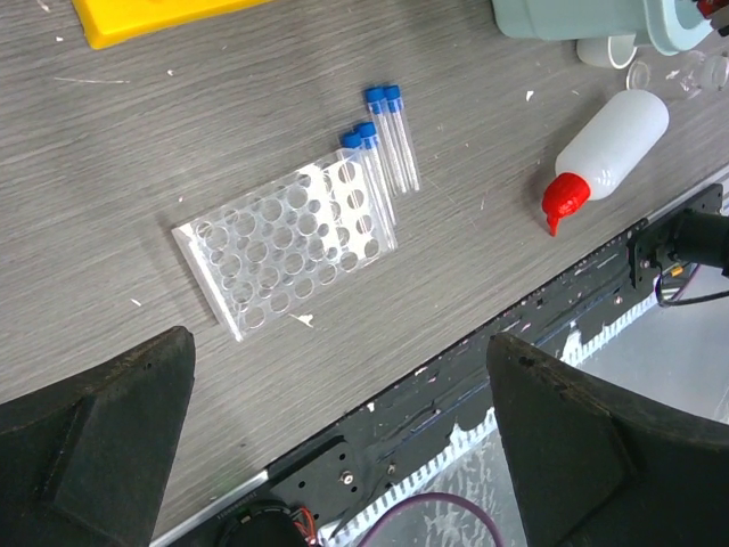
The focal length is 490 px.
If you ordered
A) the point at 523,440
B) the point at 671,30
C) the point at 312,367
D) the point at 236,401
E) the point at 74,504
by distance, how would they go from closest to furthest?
1. the point at 74,504
2. the point at 523,440
3. the point at 671,30
4. the point at 236,401
5. the point at 312,367

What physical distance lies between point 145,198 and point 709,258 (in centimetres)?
61.9

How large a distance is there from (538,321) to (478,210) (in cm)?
16.4

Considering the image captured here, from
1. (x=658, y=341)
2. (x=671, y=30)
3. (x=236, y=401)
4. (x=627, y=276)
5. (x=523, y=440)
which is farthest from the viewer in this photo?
(x=658, y=341)

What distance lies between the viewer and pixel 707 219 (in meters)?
0.597

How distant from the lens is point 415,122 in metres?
0.382

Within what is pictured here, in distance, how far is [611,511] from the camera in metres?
0.080

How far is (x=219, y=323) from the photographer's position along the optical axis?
0.334 meters

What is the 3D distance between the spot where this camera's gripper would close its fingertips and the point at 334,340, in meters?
0.244

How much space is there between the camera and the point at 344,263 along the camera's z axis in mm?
364

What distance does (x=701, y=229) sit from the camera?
0.596 meters

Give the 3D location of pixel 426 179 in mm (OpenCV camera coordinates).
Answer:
(50, -76, 402)

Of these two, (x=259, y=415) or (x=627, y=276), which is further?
(x=627, y=276)

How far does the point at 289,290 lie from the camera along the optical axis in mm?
353

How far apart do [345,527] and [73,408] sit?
0.416m

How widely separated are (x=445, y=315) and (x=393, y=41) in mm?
233

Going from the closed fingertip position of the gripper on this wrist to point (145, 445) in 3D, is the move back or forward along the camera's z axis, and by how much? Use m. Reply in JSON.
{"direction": "back", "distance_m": 0.040}

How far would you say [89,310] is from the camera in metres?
0.286

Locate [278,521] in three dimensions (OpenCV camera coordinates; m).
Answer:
(-0.064, 0.185, 0.362)

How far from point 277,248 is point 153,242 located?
0.266 feet

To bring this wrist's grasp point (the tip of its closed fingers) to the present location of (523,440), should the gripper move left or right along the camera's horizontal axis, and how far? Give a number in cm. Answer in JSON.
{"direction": "right", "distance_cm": 4.6}

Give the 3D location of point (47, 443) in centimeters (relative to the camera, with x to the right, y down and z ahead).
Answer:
(-4.9, 2.6, 7.4)

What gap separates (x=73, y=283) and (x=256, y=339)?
0.410 feet

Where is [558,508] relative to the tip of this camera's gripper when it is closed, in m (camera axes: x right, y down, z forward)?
(0.047, 0.029, -0.049)

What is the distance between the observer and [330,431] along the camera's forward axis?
0.411m

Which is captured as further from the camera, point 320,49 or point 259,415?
point 259,415

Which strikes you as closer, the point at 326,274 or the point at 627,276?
the point at 326,274
